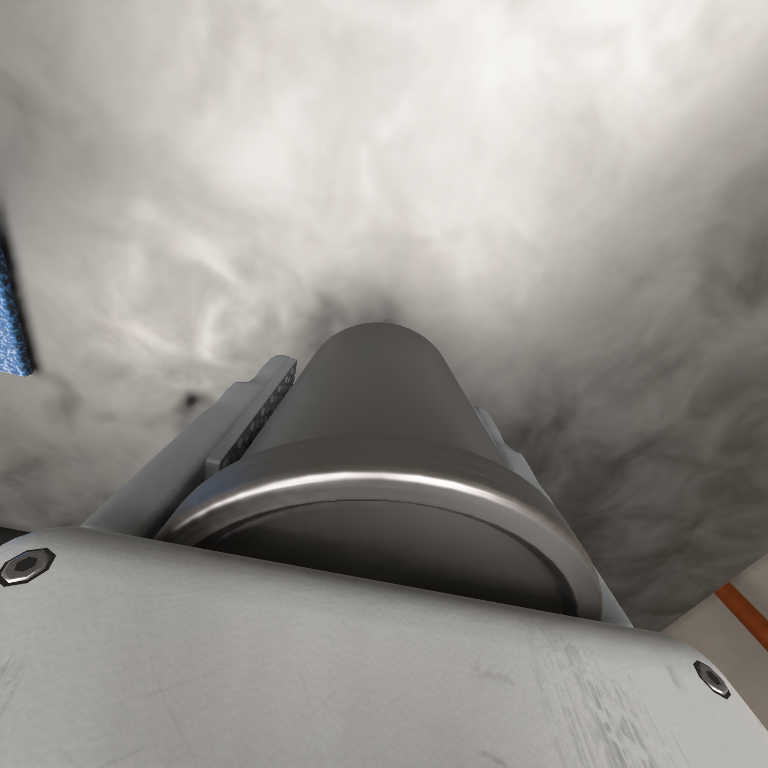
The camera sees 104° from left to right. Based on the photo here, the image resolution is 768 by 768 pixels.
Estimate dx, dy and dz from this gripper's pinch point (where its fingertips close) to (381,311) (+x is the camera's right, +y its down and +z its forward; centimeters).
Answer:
(0.0, -5.6, 5.3)

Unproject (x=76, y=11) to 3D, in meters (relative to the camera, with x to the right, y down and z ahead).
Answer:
(-0.145, -0.175, 0.139)

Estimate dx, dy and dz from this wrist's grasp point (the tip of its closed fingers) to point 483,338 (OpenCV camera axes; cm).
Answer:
(7.2, -3.9, 6.1)

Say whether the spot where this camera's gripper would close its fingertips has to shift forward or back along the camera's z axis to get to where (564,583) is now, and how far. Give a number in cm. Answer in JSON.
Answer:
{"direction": "back", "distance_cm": 9.5}

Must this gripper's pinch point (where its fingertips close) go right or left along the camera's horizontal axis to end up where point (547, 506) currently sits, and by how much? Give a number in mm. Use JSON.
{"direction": "right", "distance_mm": 29}

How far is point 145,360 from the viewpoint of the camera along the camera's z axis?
0.709ft

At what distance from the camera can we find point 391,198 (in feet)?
0.56

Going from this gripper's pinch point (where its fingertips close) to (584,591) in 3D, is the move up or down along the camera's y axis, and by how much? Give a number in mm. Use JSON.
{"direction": "down", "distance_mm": 28}

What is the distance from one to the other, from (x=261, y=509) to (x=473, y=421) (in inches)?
2.15

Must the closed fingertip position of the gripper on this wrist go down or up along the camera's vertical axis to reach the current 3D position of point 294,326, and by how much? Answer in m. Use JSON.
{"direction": "up", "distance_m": 0.047}

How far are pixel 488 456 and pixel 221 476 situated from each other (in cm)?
5.0

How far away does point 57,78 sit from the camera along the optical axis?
14.9 centimetres

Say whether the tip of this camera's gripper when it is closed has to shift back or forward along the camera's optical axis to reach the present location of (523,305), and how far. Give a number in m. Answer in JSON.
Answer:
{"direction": "forward", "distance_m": 0.051}

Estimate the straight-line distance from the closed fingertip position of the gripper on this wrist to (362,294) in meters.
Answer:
0.08

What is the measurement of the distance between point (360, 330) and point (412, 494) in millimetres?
96

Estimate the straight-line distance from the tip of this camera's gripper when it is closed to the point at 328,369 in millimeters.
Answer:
58

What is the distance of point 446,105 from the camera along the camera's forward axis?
0.15 meters

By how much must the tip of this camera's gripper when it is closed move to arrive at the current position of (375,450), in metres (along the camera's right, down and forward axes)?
(0.001, 0.003, -0.103)

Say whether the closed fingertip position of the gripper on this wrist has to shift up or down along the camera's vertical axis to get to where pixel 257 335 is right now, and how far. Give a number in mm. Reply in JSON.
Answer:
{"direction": "up", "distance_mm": 41}

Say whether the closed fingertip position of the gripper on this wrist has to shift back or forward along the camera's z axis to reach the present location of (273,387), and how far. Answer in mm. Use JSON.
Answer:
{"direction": "back", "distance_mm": 40}
